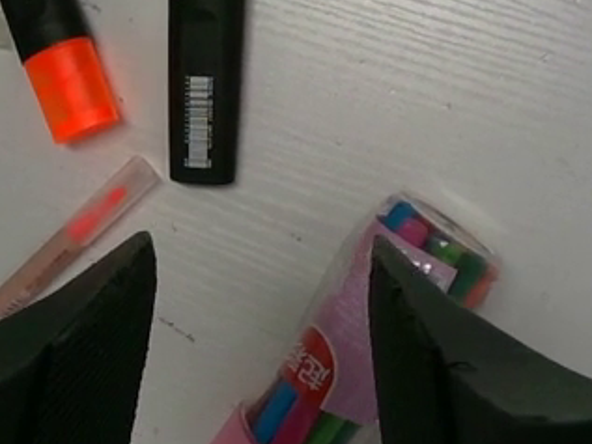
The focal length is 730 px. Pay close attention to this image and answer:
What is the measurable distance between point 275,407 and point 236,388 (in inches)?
1.70

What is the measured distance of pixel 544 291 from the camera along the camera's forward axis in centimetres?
25.9

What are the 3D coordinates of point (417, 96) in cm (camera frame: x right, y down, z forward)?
(4.3, -4.5, 25.5)

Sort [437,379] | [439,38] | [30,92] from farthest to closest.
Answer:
[30,92]
[439,38]
[437,379]

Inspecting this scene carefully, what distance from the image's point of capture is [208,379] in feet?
0.923

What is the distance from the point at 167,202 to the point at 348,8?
97 millimetres

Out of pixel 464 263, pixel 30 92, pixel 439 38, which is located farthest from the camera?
pixel 30 92

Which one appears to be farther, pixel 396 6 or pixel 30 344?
pixel 396 6

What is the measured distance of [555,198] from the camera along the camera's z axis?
9.98 inches

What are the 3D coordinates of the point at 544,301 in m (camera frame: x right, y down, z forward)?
(0.087, 0.028, 0.259)

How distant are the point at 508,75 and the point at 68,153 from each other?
165mm

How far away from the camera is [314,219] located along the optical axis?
0.876 ft

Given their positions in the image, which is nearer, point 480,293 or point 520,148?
point 480,293

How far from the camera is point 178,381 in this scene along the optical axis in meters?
0.283

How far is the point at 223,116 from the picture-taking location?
0.255 meters

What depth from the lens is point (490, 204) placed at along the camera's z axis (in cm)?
25.7

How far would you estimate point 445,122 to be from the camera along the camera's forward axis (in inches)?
10.05

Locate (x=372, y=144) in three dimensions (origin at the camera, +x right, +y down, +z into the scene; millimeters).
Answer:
(27, -28, 260)

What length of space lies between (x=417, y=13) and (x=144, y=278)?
15.8 centimetres

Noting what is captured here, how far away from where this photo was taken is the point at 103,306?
10.8 centimetres

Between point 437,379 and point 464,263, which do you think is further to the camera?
point 464,263

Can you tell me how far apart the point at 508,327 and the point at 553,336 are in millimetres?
16

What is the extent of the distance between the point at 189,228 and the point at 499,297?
0.115 metres
